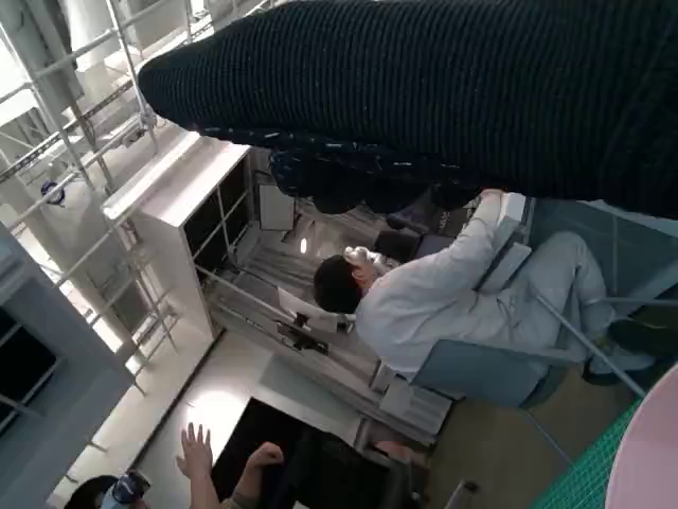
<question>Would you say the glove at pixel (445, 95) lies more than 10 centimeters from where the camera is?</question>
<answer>Nope</answer>
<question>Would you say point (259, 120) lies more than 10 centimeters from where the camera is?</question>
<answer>Nope</answer>
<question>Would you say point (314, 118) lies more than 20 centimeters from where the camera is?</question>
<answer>Nope</answer>
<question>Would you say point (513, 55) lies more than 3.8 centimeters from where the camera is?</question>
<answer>Yep</answer>
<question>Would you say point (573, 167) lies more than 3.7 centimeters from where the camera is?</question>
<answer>Yep</answer>
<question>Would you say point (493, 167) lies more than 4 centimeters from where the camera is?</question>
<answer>Yep</answer>
